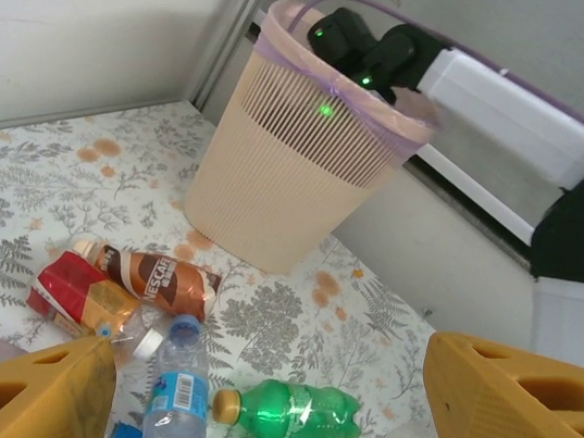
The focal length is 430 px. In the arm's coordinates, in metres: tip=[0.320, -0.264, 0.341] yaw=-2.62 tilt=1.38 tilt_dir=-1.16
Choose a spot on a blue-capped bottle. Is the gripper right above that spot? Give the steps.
Blue-capped bottle: pixel (173, 386)
Where the gripper would land: below the picture
Offset right in the picture ≈ 0.055 m
Offset up in the picture ≈ 0.133 m
Picture right, in the arm's axes = (cos(yaw), sin(yaw)) = (cos(-2.62), sin(-2.62)) = (-0.867, -0.498)
Picture up, in the arm's axes = (-sin(yaw), cos(yaw)) = (0.498, -0.867)
Move = offset right · picture right + offset up · picture up = 0.055 · (-0.867, -0.498) + 0.133 · (0.498, -0.867) = (0.019, -0.143) m
New position = tip + move = (0.320, -0.264) + (0.019, -0.143) = (0.339, -0.407) m
Length of the move = √(0.019² + (-0.143)²) = 0.144 m
Lined up (within 0.02 m)? 0.144 ≥ 0.02, so no
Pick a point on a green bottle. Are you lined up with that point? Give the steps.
Green bottle: pixel (298, 412)
Where the gripper would land: below the picture
Offset right in the picture ≈ 0.187 m
Offset up in the picture ≈ 0.147 m
Picture right, in the arm's axes = (cos(yaw), sin(yaw)) = (cos(-2.62), sin(-2.62)) = (-0.867, -0.498)
Picture up, in the arm's axes = (-sin(yaw), cos(yaw)) = (0.498, -0.867)
Move = offset right · picture right + offset up · picture up = 0.187 · (-0.867, -0.498) + 0.147 · (0.498, -0.867) = (-0.089, -0.221) m
New position = tip + move = (0.320, -0.264) + (-0.089, -0.221) = (0.231, -0.485) m
Length of the move = √((-0.089)² + (-0.221)²) = 0.238 m
Lined up (within 0.02 m)? 0.238 ≥ 0.02, so no
